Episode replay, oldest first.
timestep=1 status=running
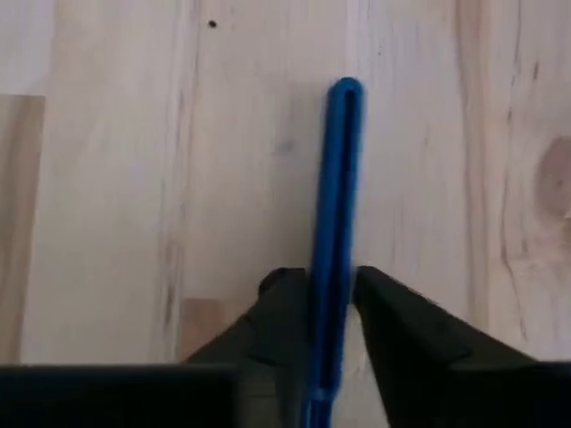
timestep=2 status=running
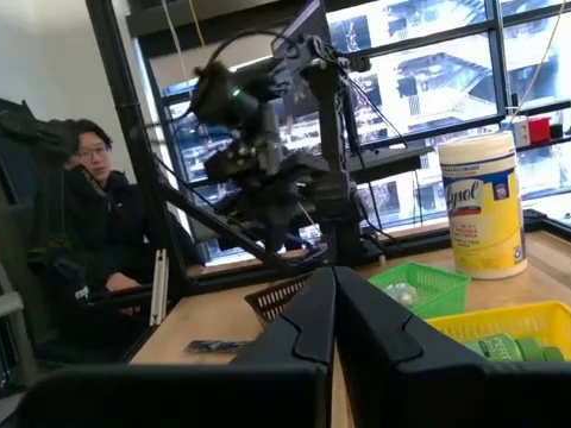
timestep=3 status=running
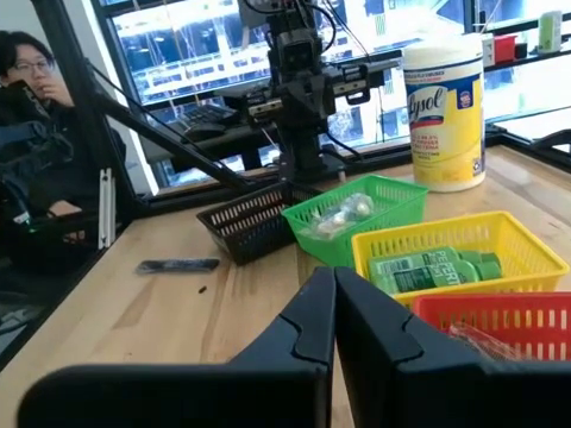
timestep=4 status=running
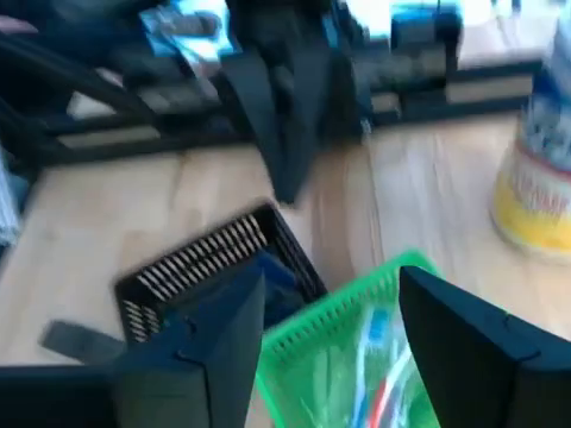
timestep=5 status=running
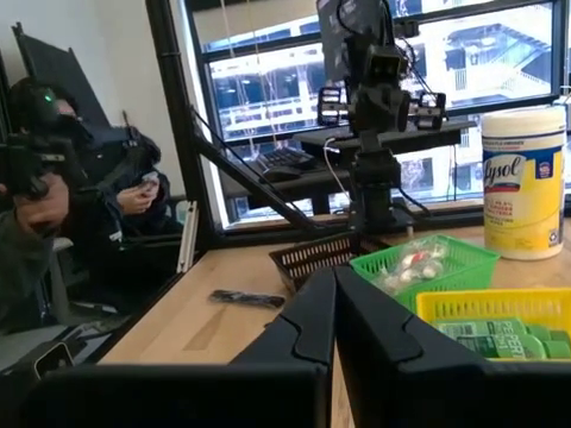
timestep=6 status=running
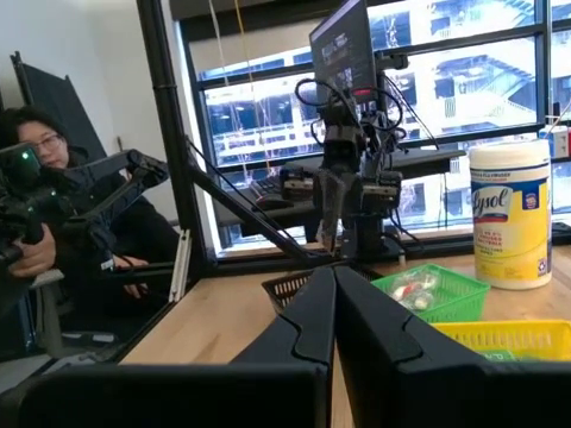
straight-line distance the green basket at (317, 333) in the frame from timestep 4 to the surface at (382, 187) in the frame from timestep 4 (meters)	0.17
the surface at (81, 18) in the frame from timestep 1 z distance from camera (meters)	0.09
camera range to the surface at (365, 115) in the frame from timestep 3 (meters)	3.20
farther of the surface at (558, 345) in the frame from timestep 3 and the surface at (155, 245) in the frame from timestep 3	surface at (155, 245) in the frame from timestep 3
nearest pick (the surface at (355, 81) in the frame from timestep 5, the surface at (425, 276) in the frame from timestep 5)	surface at (425, 276) in the frame from timestep 5
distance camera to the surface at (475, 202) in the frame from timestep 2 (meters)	0.54
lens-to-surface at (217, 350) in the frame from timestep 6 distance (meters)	0.53
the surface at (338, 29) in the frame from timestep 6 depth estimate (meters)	1.29
